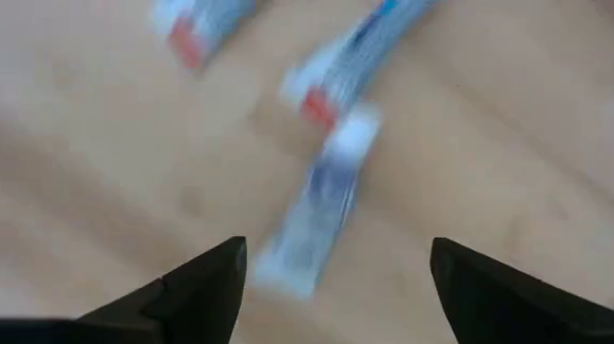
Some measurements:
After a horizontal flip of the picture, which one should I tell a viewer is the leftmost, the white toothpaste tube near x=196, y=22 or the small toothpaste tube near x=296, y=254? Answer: the small toothpaste tube
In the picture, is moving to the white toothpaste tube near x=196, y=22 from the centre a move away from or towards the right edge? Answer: away from
